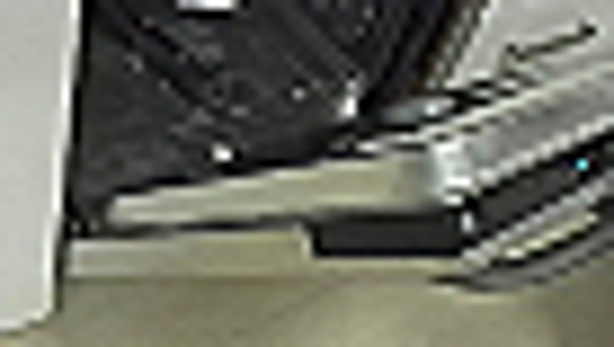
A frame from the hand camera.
camera to the lowered door near (440,155) distance pls
[m] approximately 0.537 metres
Estimate how far from the lens the spot at (22,226) is. [m] approximately 0.919 metres
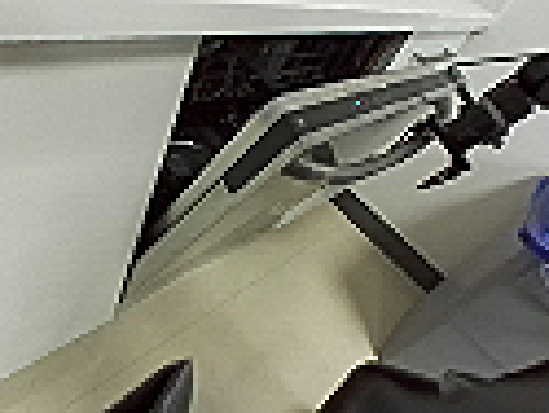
camera to the spot at (261,305) distance pls
[m] approximately 1.261 metres
Estimate how far from the lens the door near (318,134) is. [m] approximately 0.457 metres
